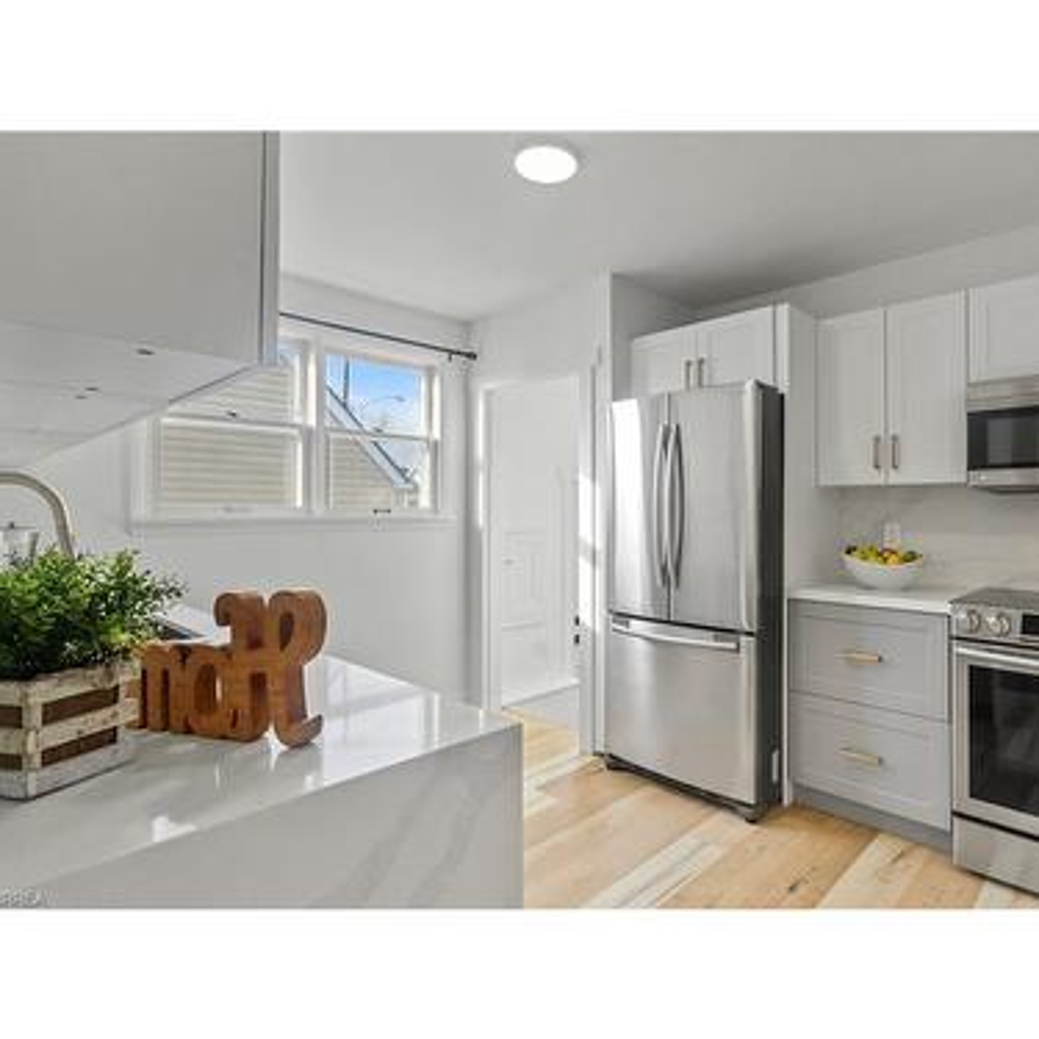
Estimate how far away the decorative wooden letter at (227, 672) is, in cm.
86.9
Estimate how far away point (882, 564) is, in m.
2.59
